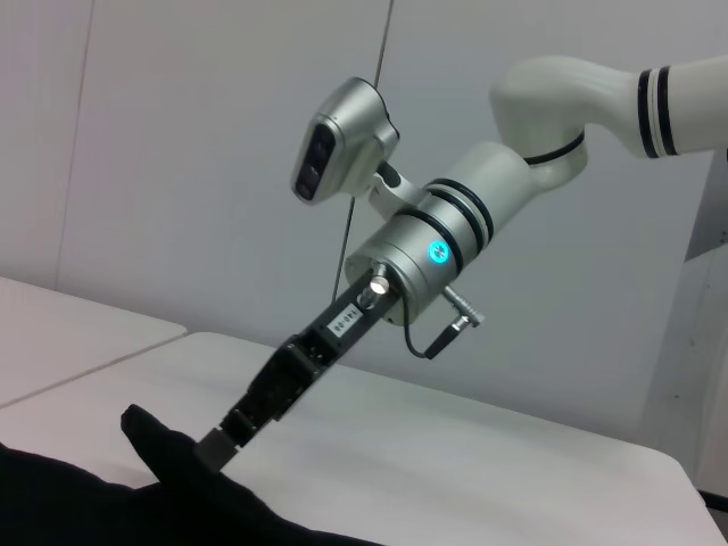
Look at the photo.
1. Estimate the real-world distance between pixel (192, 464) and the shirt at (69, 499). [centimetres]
7.8
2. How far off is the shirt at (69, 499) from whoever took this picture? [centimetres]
43.8
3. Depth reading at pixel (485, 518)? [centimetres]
53.9
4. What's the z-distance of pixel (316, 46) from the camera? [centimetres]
86.0
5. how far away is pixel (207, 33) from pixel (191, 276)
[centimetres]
31.5
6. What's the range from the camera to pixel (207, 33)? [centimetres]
88.8
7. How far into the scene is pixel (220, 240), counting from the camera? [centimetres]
91.7
